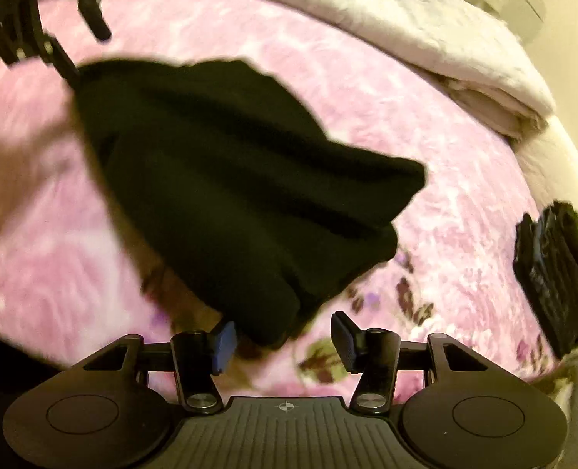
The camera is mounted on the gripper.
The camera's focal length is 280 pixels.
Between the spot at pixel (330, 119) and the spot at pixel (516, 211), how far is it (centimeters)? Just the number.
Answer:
67.6
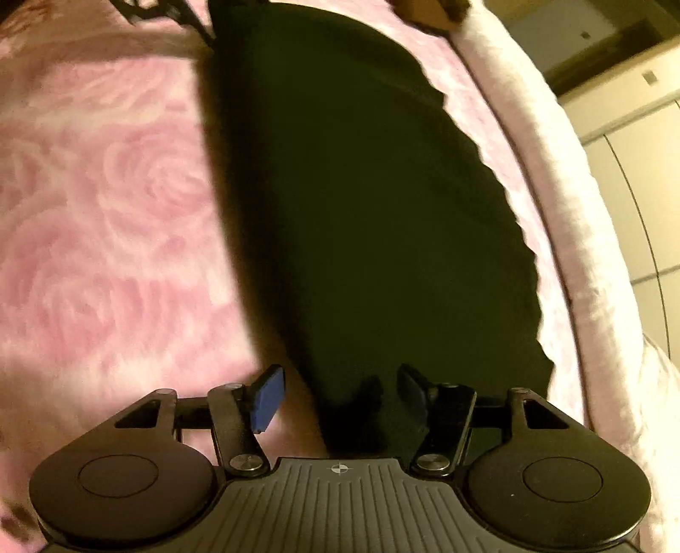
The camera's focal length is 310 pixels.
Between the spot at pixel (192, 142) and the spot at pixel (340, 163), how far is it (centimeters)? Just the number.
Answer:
9.4
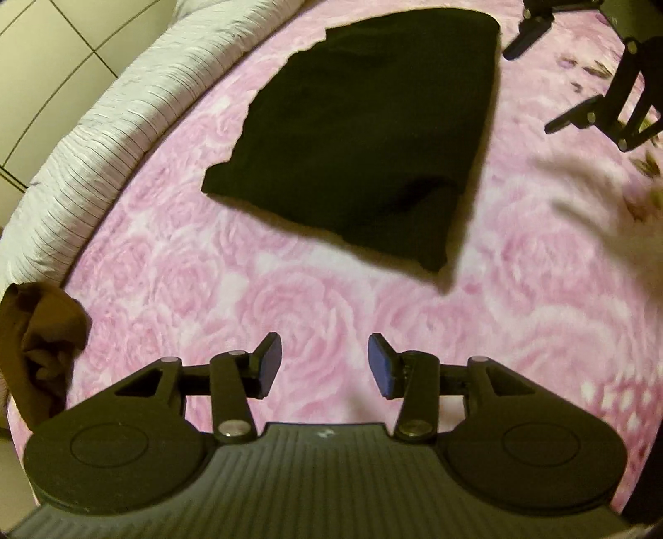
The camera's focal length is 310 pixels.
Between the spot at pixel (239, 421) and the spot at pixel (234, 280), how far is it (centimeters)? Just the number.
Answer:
26.6
